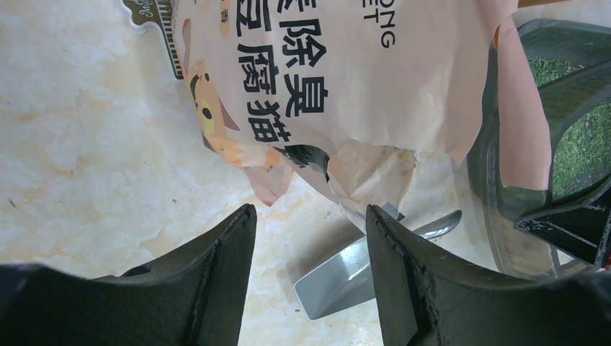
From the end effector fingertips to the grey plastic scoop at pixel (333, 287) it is 0.268 m.
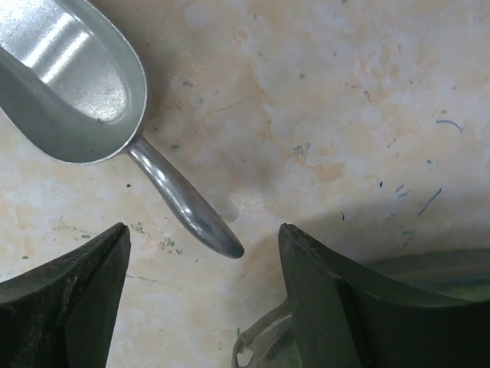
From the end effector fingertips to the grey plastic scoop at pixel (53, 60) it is 0.155 m.
